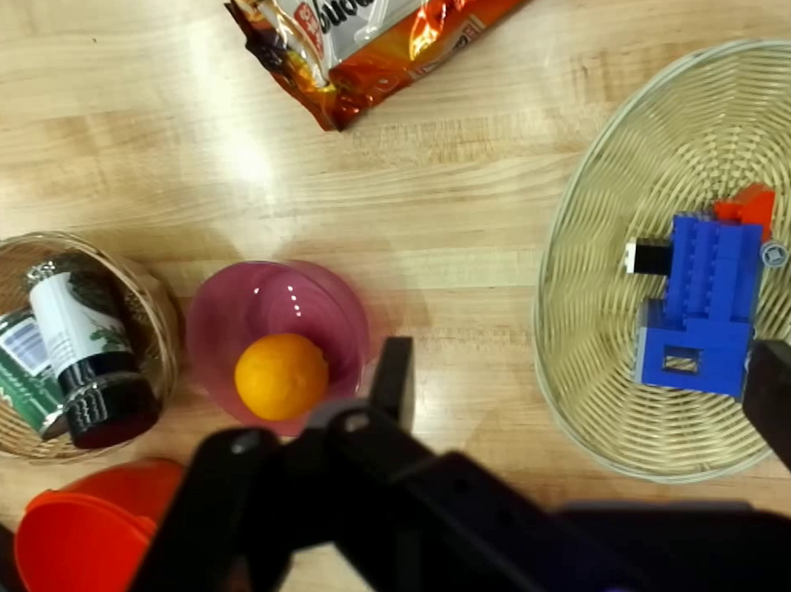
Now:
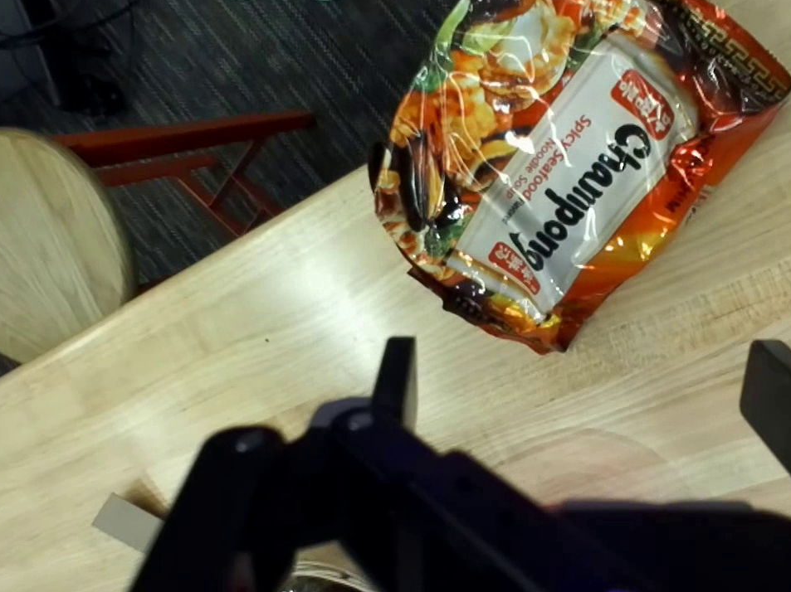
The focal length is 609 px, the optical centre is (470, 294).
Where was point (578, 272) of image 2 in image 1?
[356, 49]
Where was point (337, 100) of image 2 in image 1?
out of view
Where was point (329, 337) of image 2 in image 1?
[152, 57]
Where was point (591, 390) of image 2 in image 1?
[355, 174]
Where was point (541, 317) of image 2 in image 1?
[322, 83]
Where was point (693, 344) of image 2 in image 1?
[440, 159]
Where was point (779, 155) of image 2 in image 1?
[543, 23]
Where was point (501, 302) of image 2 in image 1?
[296, 61]
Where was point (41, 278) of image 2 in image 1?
out of view
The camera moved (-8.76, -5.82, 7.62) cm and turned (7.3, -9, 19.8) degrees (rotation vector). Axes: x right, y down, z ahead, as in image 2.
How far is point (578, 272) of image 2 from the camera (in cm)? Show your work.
In image 1: (356, 49)
Lens distortion: small
Without the rotation = (356, 49) rotated by (-7.3, 9, -19.8) degrees = (395, 172)
Disparity in x = 395 - 578 = -183 px
Pixels from centre = 395 - 470 = -75 px
Depth = (focal length * move right - pixels from centre * move ahead) / disparity = (609 * (-8.76) - (-75) * 7.62) / (-183) = (-5334.84 - (-571.5)) / (-183) = -4763.34 / (-183) = 26.0 cm
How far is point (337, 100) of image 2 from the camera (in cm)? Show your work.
In image 1: out of view, so can't triangulate
Depth: about 132.7 cm
